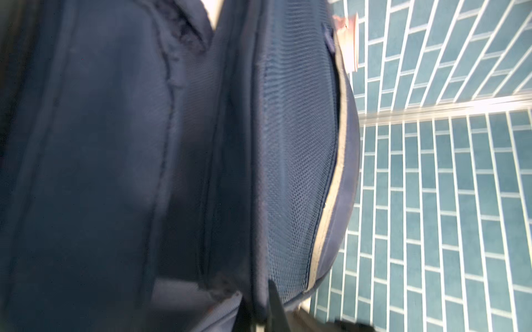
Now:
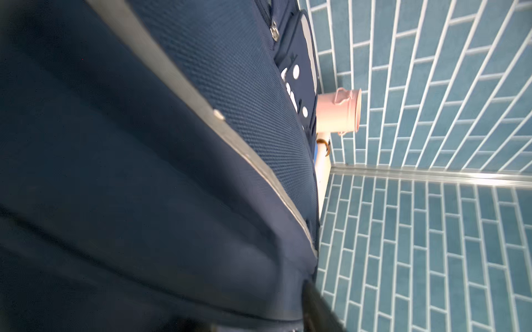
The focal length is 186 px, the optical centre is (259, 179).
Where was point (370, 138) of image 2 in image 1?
[369, 79]
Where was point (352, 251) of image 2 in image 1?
[359, 204]
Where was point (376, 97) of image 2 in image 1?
[375, 26]
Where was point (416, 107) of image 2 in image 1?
[424, 28]
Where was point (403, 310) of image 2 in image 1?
[415, 252]
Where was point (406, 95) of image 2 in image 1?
[412, 15]
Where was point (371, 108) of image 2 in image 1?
[370, 40]
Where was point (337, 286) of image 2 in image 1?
[347, 241]
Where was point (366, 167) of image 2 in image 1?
[366, 115]
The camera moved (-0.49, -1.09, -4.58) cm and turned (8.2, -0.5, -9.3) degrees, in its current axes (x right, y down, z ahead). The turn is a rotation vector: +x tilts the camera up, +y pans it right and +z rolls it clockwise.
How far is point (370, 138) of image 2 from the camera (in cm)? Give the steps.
Match in image 1: (369, 79)
Lens distortion: small, but non-square pixels can throw off triangulation
Estimated depth ≈ 67.1 cm
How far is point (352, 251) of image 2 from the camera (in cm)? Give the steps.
Match in image 1: (359, 204)
Lens distortion: small, but non-square pixels can throw off triangulation
Estimated depth ≈ 71.1 cm
